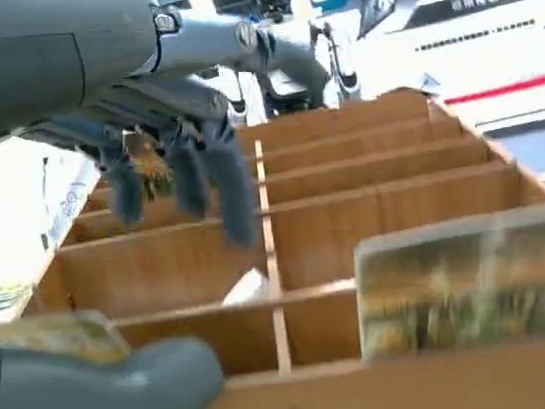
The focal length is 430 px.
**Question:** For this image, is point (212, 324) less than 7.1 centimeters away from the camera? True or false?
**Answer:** False.

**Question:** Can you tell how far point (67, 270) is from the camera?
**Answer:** I'd estimate 16.4 centimeters.

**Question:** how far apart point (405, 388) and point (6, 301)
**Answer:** Estimated: 50.8 centimeters.

